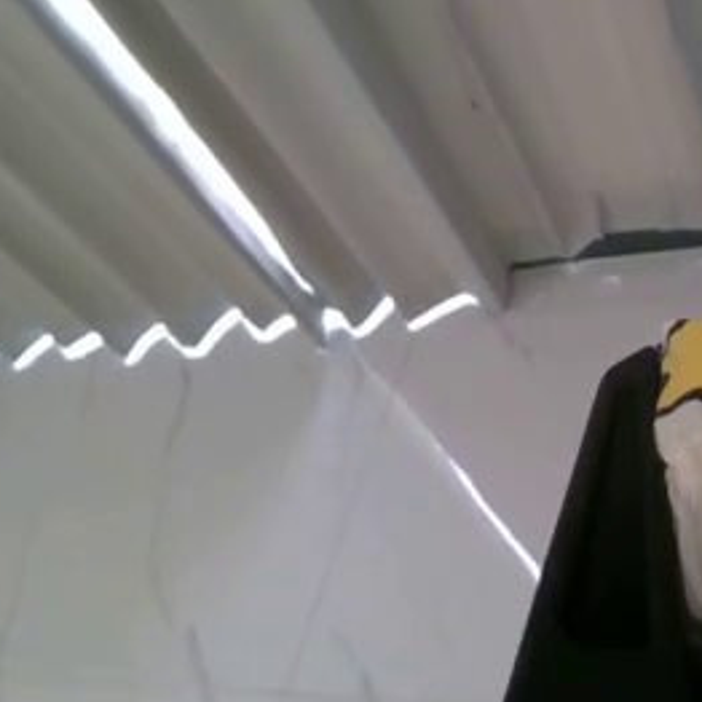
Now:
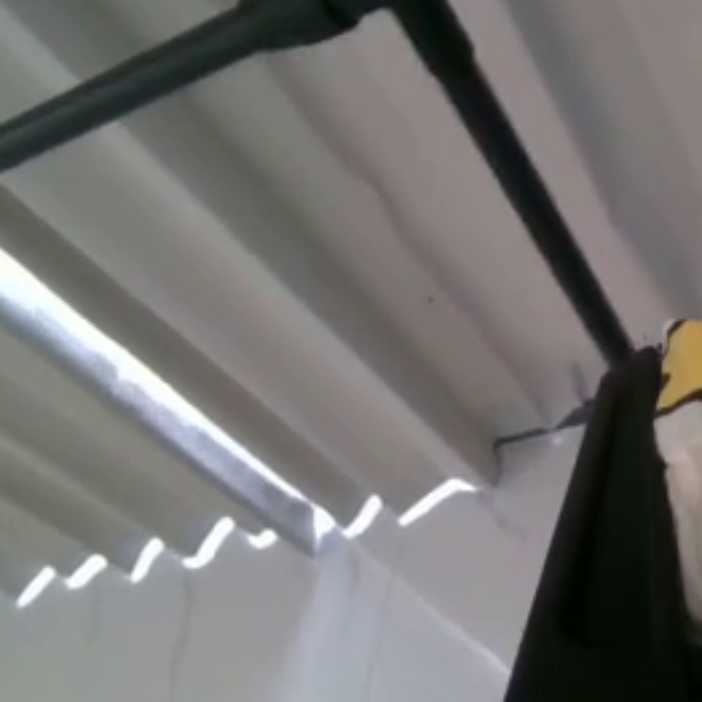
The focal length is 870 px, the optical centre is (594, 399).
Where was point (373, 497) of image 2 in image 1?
[387, 297]
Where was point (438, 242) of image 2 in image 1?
[494, 41]
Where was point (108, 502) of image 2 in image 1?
[115, 272]
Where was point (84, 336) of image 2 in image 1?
[122, 88]
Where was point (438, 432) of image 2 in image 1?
[460, 241]
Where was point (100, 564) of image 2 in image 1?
[97, 341]
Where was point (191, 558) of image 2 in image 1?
[191, 348]
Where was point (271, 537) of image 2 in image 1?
[279, 327]
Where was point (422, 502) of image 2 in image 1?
[433, 310]
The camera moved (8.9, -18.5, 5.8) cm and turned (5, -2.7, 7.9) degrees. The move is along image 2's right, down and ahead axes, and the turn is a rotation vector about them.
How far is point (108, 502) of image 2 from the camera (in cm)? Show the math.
In image 1: (115, 272)
Lens distortion: small
Without the rotation = (115, 272) rotated by (-5, 2.7, -7.9) degrees = (162, 413)
Disparity in y = 413 - 502 = -89 px
Pixels from centre = 413 - 399 = 14 px
Depth = (focal length * move down - pixels from centre * move ahead) / disparity = (870 * (-18.5) - 14 * 5.8) / (-89) = (-16095 - 81.2) / (-89) = -16176.2 / (-89) = 181.8 cm
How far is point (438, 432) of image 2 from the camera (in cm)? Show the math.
In image 1: (460, 241)
Lens distortion: small
Without the rotation = (460, 241) rotated by (-5, 2.7, -7.9) degrees = (488, 336)
Disparity in y = 336 - 432 = -96 px
Pixels from centre = 336 - 399 = -63 px
Depth = (focal length * move down - pixels from centre * move ahead) / disparity = (870 * (-18.5) - (-63) * 5.8) / (-96) = (-16095 - (-365.4)) / (-96) = -15729.6 / (-96) = 163.8 cm
